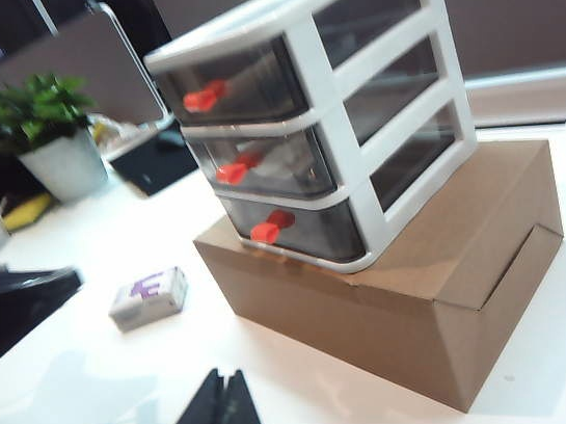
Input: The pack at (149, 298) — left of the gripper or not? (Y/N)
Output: Y
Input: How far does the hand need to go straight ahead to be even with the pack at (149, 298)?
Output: roughly 12.0 inches
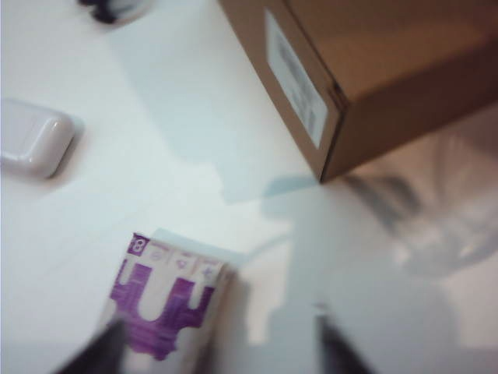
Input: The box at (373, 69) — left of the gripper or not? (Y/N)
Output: N
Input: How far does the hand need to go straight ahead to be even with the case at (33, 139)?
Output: roughly 5.4 inches
